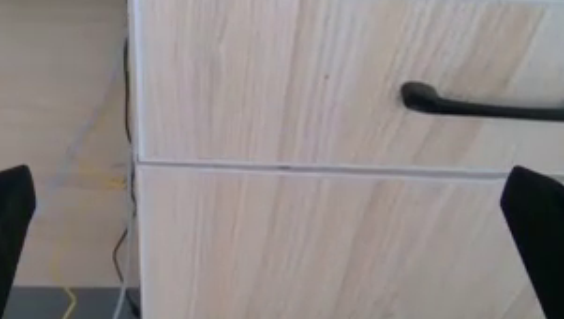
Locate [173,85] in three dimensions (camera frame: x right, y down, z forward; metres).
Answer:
(-0.066, -0.044, 0.372)

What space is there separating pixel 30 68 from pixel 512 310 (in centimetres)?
69.2

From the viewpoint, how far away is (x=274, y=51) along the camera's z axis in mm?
365

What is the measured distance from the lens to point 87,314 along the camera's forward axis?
1.142 meters

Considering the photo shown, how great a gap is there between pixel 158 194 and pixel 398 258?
200 mm

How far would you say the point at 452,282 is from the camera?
20.72 inches

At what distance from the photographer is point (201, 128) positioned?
1.319ft

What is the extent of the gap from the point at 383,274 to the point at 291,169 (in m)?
0.137

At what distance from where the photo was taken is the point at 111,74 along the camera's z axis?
88.1cm

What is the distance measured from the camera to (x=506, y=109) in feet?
1.315

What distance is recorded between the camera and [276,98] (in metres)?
0.392

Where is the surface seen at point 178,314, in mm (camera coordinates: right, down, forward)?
(-89, 135, 518)

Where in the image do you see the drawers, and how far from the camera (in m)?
(381, 68), 0.385 m

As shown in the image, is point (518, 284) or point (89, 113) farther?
point (89, 113)

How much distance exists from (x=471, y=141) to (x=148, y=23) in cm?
23.3

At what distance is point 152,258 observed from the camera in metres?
0.472

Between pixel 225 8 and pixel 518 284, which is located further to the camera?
pixel 518 284

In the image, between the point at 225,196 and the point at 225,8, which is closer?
the point at 225,8
